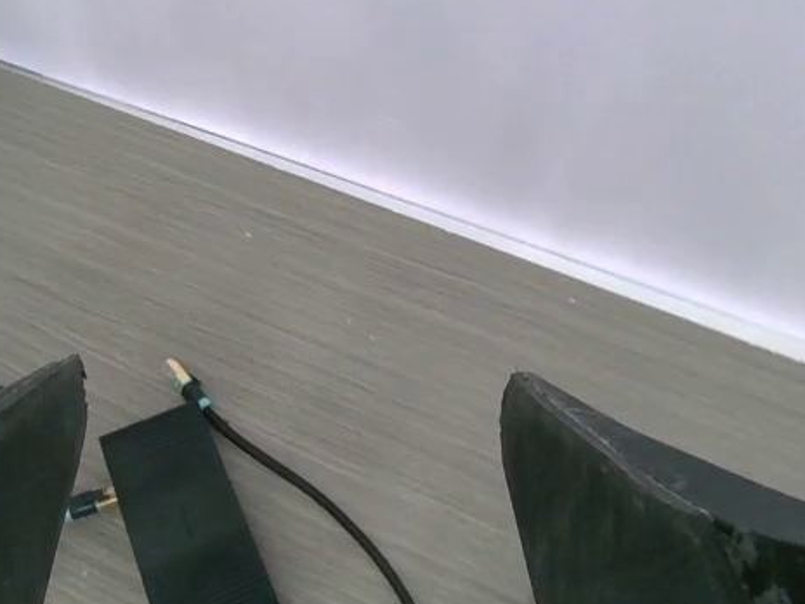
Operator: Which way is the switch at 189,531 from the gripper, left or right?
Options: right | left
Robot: left
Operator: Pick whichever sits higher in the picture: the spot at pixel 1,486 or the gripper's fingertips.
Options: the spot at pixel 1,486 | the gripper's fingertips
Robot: the gripper's fingertips
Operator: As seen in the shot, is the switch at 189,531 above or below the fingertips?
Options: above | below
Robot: below
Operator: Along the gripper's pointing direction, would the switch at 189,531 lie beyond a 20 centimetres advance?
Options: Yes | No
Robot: No
